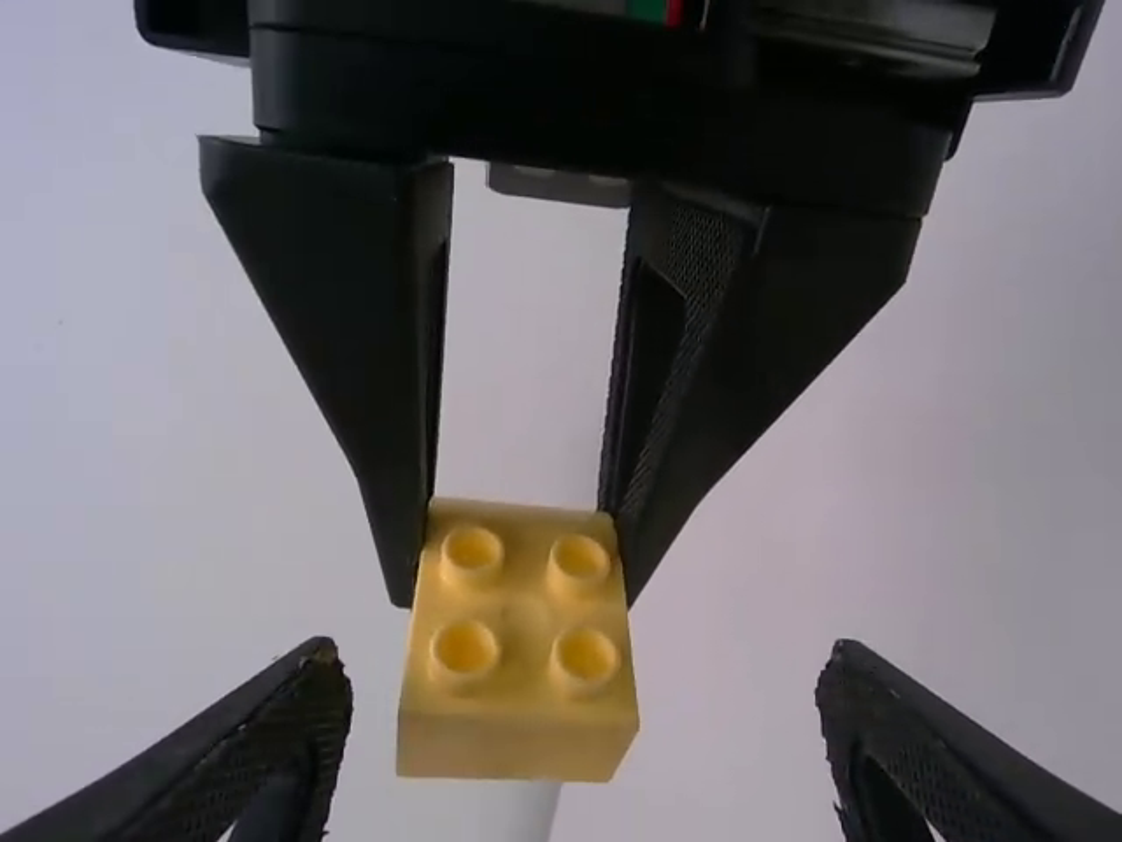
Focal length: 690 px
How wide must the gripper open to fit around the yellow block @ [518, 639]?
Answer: about 30 millimetres
